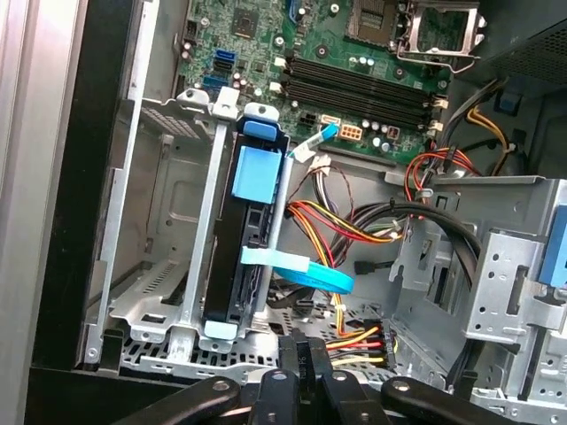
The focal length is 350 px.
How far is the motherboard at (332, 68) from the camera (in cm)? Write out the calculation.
Actual span: about 24.1 cm
Endpoints: (183, 34), (443, 94)
Span in pixels = sqrt((443 - 183)^2 + (94 - 34)^2) = 267 px
Depth = focal length * actual span / span in pixels = 350 * 24.1 / 267 = 31.6 cm
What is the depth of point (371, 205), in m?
0.302
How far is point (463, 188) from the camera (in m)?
0.279
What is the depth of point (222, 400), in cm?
9.4
